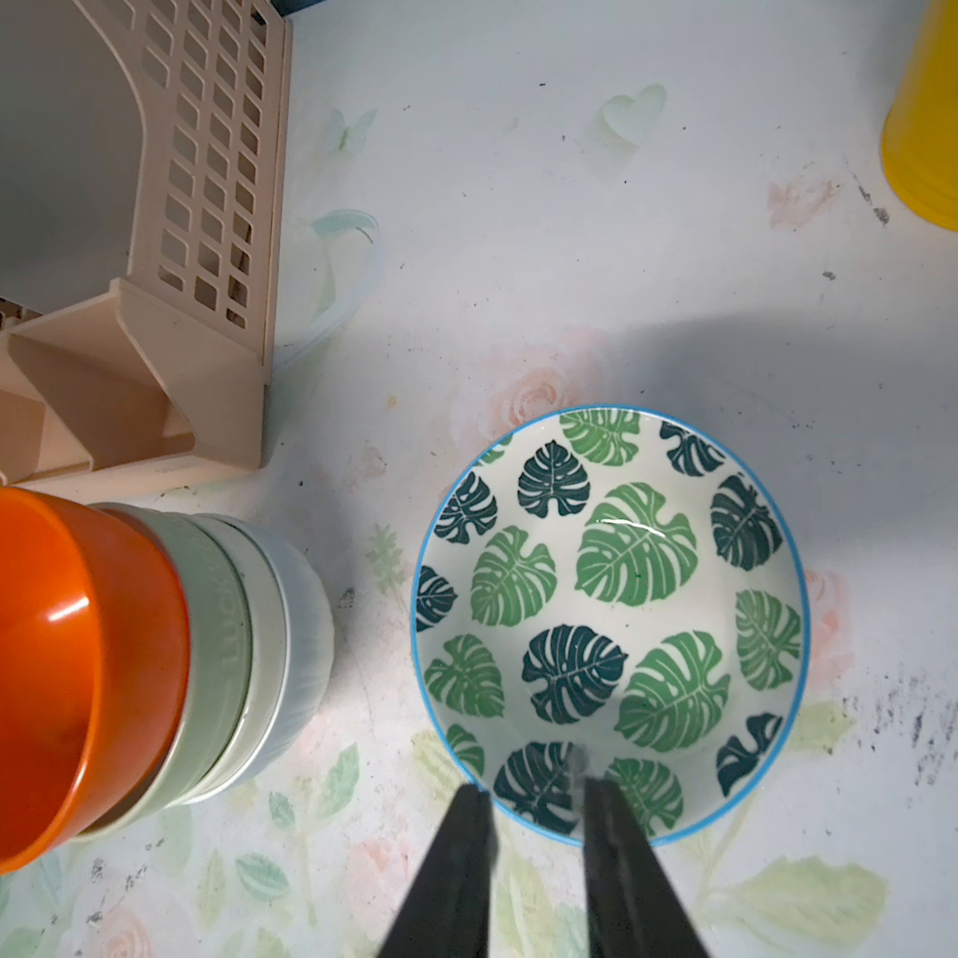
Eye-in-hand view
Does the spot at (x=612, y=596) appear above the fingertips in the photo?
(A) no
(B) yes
B
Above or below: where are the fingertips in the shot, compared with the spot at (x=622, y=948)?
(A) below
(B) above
B
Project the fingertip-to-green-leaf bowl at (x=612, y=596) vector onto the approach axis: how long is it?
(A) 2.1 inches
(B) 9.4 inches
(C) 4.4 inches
C
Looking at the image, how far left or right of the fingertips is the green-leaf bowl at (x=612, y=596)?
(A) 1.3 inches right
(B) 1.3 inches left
A
